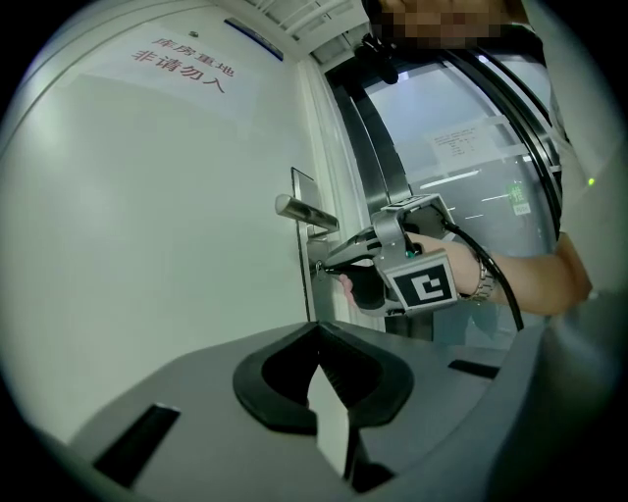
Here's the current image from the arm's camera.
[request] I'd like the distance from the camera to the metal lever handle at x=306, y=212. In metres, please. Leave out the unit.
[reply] 0.167
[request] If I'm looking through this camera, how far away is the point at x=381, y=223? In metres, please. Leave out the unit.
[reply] 0.160
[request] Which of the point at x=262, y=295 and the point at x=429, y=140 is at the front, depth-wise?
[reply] point at x=262, y=295
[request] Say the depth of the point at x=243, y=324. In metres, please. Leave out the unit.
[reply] 0.150
